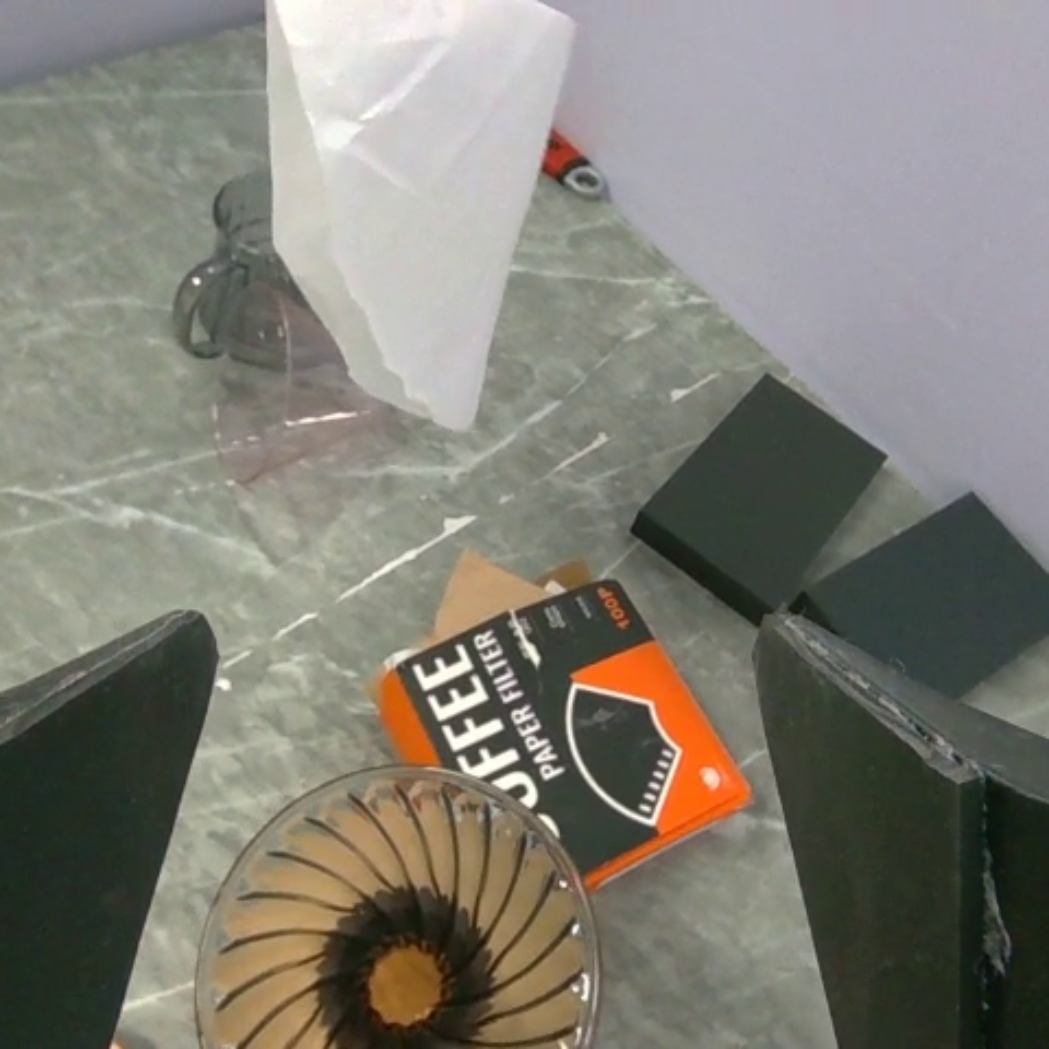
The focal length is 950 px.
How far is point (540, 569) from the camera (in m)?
0.571
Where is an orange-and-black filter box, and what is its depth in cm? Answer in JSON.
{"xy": [538, 700], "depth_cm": 46.6}
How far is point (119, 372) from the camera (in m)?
0.596
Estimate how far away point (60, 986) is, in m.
0.102
